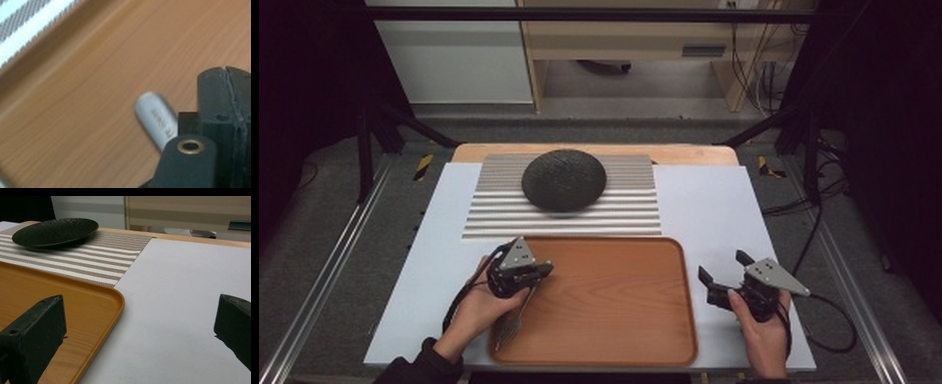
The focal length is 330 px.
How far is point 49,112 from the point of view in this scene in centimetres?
14.5

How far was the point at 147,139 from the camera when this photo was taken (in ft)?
0.418

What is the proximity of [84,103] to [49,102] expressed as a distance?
15mm

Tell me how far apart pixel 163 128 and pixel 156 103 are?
0.012 meters

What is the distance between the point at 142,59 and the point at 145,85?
14 mm

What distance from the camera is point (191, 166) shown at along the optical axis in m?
0.065

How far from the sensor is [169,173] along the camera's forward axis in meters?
0.064

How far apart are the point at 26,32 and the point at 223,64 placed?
10.1 centimetres

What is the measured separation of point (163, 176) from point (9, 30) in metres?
0.140

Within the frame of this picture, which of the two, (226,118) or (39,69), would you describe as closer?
(226,118)

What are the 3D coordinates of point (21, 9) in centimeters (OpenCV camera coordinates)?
(-5.4, -4.5, 18.4)

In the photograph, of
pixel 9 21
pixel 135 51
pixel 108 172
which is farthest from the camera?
pixel 9 21

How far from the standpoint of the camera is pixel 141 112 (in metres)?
0.131

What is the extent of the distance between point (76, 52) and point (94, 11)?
0.077ft

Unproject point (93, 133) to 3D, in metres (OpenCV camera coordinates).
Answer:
(-0.012, 0.016, 0.135)

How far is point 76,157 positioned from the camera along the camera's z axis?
0.431ft

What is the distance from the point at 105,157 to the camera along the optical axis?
0.128m

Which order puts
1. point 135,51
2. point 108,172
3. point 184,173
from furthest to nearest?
point 135,51 > point 108,172 > point 184,173

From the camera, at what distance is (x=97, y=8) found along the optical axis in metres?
0.164

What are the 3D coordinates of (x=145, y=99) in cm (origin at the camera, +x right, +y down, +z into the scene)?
(0.9, 0.2, 13.3)

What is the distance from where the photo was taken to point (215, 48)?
0.141 meters

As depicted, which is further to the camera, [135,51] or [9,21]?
[9,21]

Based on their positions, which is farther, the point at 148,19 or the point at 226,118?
the point at 148,19
